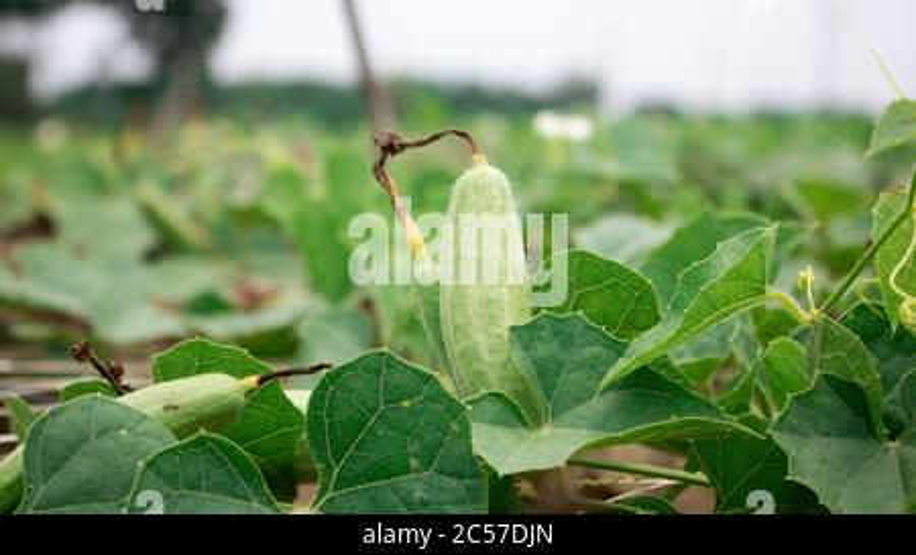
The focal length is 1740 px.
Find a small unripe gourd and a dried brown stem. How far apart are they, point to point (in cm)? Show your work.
Small unripe gourd: pixel (485, 287), depth: about 60.0 cm
Dried brown stem: pixel (399, 147), depth: about 62.2 cm
Gap across the image: about 5.8 cm
Depth gap = 62.2 - 60.0 = 2.2 cm
Straight-line distance = sqrt(gap across the image^2 + depth gap^2) = sqrt(5.8^2 + 2.2^2) = 6.2 cm
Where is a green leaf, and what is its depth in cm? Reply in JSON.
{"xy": [581, 401], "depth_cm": 58.8}
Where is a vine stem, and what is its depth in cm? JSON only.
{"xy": [644, 470], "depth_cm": 59.8}
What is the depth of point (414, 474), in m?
0.56
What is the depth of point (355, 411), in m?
0.57
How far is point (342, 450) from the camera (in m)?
0.57
